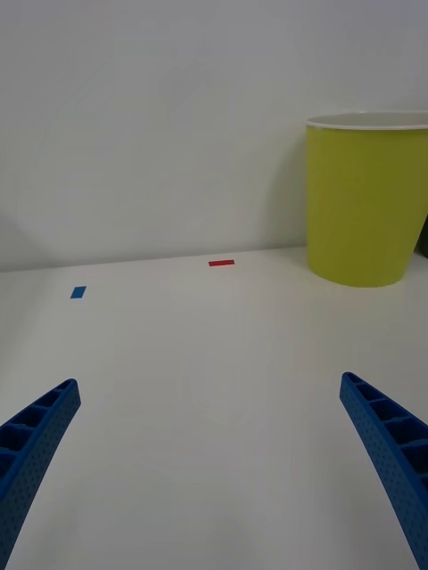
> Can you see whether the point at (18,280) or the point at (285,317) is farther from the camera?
Of the point at (18,280) and the point at (285,317), the one sitting further away is the point at (18,280).
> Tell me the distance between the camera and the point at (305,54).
The z-distance from the camera to the point at (305,54) is 52.3 centimetres.
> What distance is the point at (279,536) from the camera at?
The estimated depth of the point at (279,536) from the camera is 24.3 centimetres.
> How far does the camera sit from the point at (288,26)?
The image puts the point at (288,26) at a depth of 50.3 centimetres.
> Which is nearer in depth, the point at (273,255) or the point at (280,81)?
Comparing the point at (273,255) and the point at (280,81), the smaller distance from the camera belongs to the point at (280,81).
